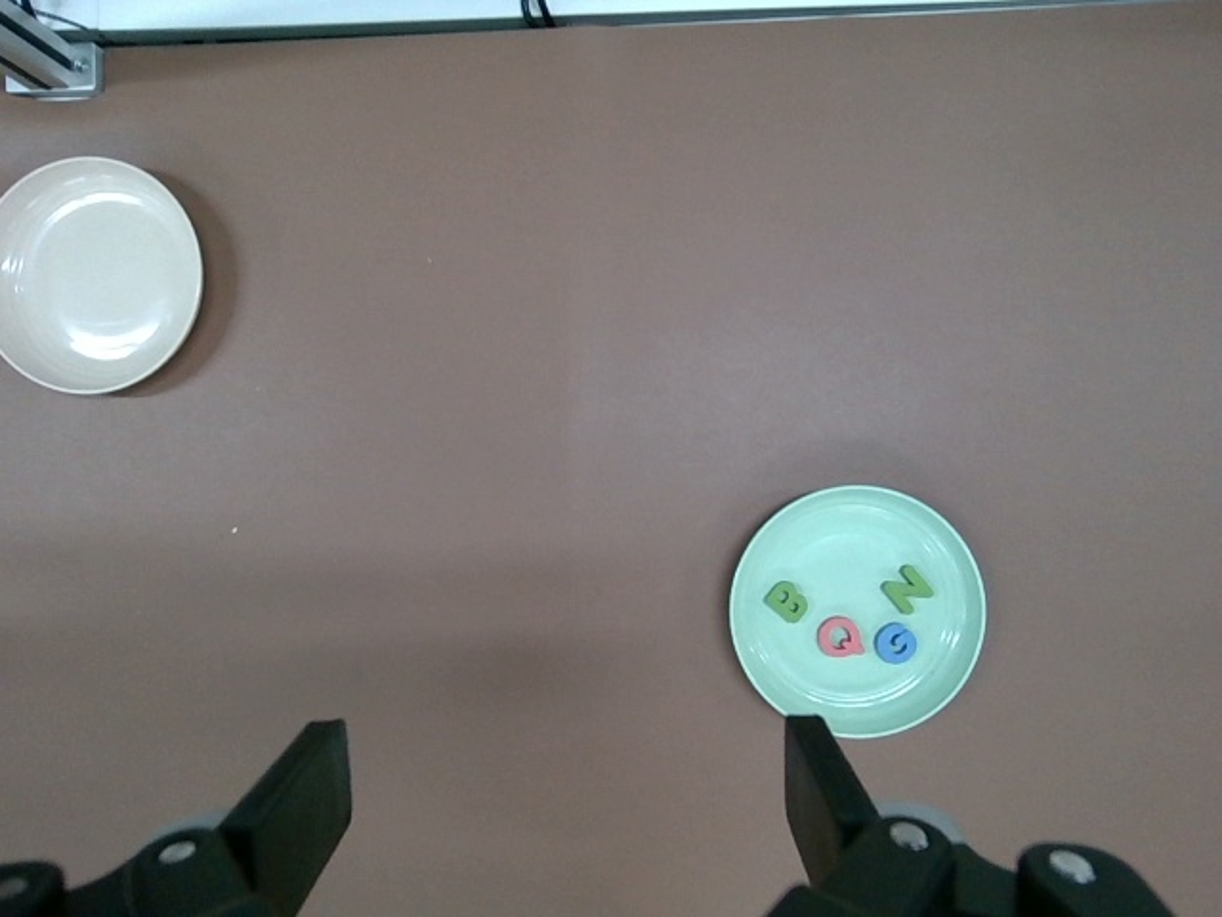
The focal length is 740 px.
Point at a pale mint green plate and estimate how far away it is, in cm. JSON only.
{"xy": [842, 543], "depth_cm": 59.6}
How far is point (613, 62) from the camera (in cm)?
60.8
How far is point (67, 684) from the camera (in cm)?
63.6
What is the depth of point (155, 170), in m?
0.631
